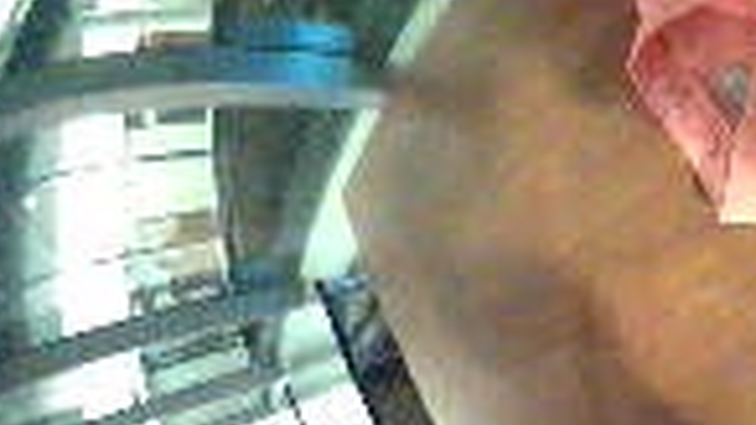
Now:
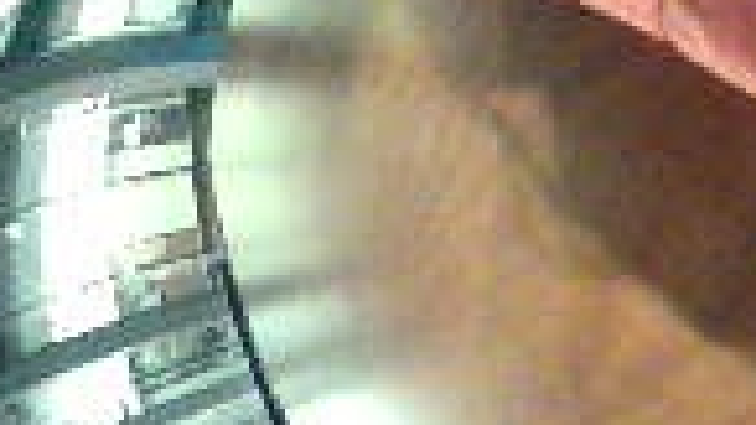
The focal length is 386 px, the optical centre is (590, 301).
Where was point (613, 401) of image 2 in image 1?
out of view
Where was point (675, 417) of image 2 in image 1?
out of view
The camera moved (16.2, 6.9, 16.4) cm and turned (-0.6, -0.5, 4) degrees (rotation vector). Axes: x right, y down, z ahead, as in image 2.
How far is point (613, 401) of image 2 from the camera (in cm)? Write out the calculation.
Same point in image 1: out of view, so can't triangulate
Depth by eye ≈ 10.0 cm
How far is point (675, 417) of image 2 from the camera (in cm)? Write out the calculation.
Same point in image 1: out of view, so can't triangulate
Depth by eye ≈ 9.1 cm
